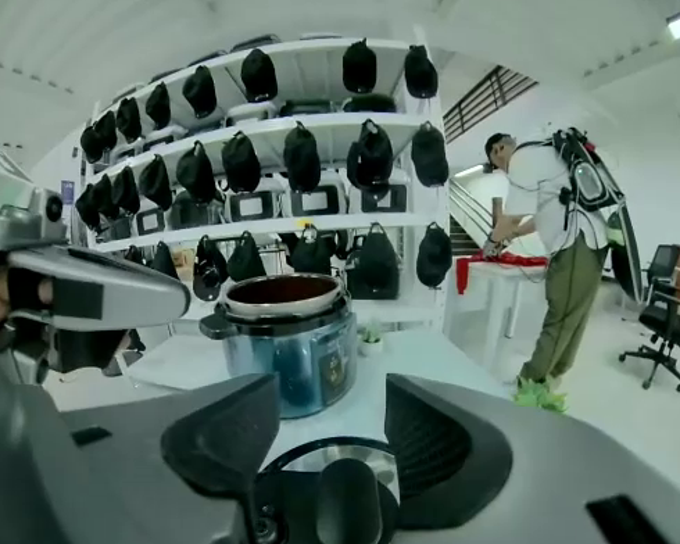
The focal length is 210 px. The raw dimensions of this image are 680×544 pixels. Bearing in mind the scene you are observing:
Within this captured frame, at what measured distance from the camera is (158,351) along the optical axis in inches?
49.07

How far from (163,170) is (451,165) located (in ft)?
19.871

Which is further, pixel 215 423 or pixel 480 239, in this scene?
pixel 480 239

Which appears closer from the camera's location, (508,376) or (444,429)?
(444,429)

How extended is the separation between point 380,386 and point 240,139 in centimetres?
93.1

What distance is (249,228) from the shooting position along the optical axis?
81.6 cm

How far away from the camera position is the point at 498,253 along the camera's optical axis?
1.189 meters

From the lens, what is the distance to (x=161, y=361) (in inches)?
44.98

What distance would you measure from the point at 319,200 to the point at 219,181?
0.926m

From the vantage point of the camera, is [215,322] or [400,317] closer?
[215,322]

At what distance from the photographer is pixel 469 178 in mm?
4777

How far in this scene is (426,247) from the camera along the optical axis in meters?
0.800

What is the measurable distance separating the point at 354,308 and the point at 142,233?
131.3 cm

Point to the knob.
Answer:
(349, 505)

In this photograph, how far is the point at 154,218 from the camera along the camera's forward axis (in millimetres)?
943

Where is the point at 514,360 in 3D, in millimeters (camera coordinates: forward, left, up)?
(1353, -1412, -708)

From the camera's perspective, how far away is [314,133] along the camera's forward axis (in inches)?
32.79

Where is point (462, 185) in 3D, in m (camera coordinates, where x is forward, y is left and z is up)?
(4.886, -3.247, 2.278)
